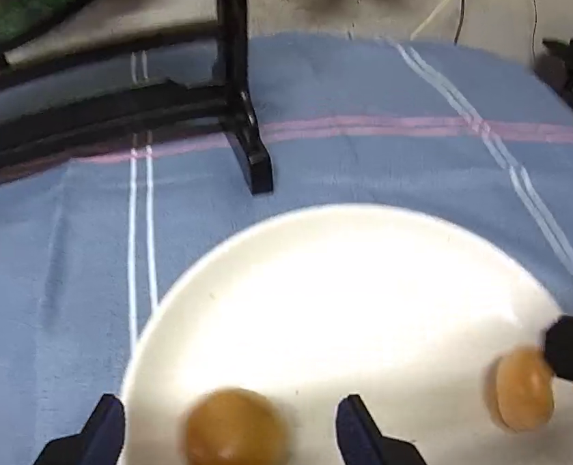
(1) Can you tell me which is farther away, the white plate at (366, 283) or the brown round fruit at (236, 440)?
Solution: the white plate
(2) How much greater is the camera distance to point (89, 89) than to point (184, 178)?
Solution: 3.2 inches
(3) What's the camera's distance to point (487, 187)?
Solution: 12.3 inches
